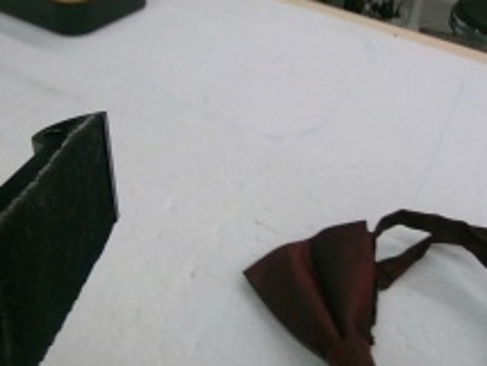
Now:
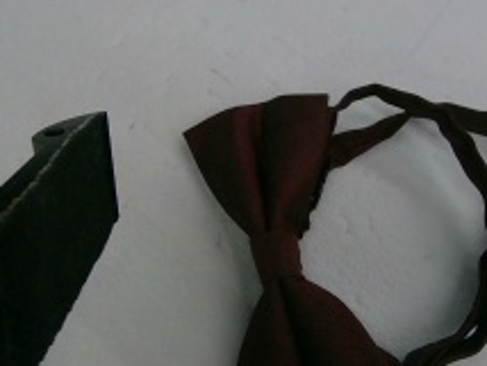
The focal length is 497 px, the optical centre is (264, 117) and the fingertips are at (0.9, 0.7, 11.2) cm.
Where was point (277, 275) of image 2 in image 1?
out of view
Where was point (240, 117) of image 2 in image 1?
[292, 250]
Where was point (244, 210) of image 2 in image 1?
[316, 325]
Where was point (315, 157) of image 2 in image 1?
[368, 271]
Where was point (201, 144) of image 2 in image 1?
[262, 277]
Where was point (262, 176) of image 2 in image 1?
[325, 294]
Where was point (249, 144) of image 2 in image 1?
[305, 271]
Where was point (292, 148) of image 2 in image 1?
[346, 267]
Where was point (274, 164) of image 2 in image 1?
[334, 282]
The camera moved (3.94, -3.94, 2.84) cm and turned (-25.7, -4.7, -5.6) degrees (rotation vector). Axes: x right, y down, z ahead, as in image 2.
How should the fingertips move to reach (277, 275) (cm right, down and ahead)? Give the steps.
Same point in image 1: out of view, so can't triangulate
Depth: about 16.0 cm
Right of the camera = (x - centre x) * depth / focal length = (277 - 264) * 16.0 / 497 = 0.4 cm
Down from the camera = (y - centre y) * depth / focal length = (275 - 117) * 16.0 / 497 = 5.1 cm
From the fingertips = (right, down, depth) - fingertips = (0.4, 5.1, 16.0) - (0.9, 0.7, 11.2) = (-0.5, 4.4, 4.8) cm
If I closed now, would that point be between the fingertips? no
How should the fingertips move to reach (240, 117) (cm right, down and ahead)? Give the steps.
Same point in image 1: (292, 250)
Lens distortion: small
Without the rotation = (292, 250) rotated by (25.7, 4.7, 5.6) degrees = (331, 27)
Parallax in x = 331 - 240 = 91 px
Pixels from centre = 331 - 264 = 67 px
Depth = (focal length * move right - pixels from centre * move ahead) / parallax = (497 * 3.94 - 67 * 2.84) / 91 = (1958.18 - 190.28) / 91 = 1767.9 / 91 = 19.4 cm
Right of the camera = (x - centre x) * depth / focal length = (240 - 264) * 19.4 / 497 = -0.9 cm
Down from the camera = (y - centre y) * depth / focal length = (117 - 117) * 19.4 / 497 = 0.0 cm
From the fingertips = (right, down, depth) - fingertips = (-0.9, 0.0, 19.4) - (0.9, 0.7, 11.2) = (-1.8, -0.7, 8.2) cm
If I closed now, would that point be between the fingertips? no
